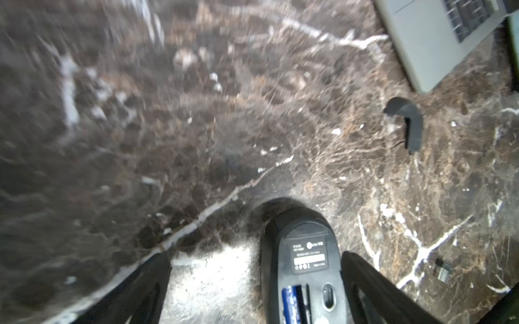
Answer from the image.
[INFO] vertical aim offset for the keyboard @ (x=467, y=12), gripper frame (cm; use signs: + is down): -14
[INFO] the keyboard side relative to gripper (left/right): right
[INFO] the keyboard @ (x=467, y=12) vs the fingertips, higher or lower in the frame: higher
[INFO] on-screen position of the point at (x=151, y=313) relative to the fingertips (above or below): below
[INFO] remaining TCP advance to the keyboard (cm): 21
